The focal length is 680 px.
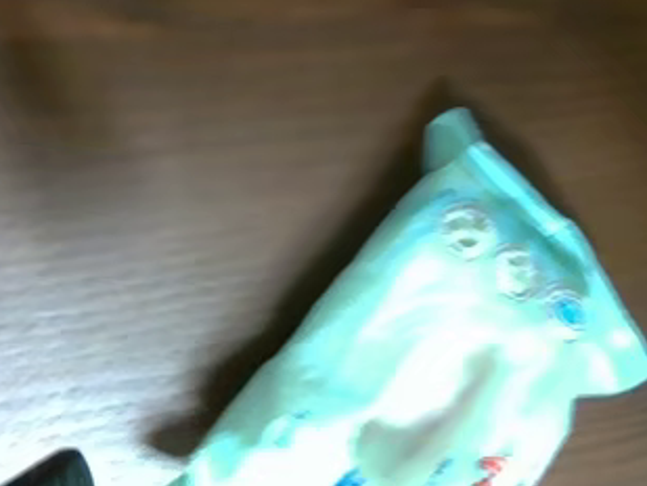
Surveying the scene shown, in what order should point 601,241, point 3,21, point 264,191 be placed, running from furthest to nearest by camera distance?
1. point 601,241
2. point 264,191
3. point 3,21

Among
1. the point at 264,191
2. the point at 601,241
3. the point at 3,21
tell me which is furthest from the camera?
the point at 601,241

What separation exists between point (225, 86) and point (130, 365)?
7.3cm

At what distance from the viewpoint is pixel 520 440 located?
163mm

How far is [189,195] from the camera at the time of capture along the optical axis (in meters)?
0.170

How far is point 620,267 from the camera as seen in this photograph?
0.209 metres

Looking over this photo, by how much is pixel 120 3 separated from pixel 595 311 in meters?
0.135

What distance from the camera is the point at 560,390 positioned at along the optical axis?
0.540 feet

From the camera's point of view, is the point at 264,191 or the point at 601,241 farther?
the point at 601,241

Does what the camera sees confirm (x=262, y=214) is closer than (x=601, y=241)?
Yes

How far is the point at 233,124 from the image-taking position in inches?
6.67

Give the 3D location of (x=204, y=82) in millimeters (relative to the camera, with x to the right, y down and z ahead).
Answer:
(-28, -38, 166)

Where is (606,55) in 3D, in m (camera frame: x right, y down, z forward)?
(0.083, -0.055, 0.193)

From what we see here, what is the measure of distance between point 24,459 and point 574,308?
14.0 cm

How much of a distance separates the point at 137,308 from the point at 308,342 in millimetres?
44

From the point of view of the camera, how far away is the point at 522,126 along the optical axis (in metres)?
0.190

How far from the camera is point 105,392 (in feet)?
0.572

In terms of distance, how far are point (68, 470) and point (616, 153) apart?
0.571 ft

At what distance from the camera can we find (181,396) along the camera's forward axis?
0.590ft

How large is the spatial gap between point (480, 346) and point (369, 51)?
8.0cm

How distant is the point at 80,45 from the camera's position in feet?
0.517

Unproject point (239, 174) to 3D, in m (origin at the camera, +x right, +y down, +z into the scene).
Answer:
(-0.020, -0.017, 0.172)

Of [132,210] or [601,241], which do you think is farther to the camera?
[601,241]
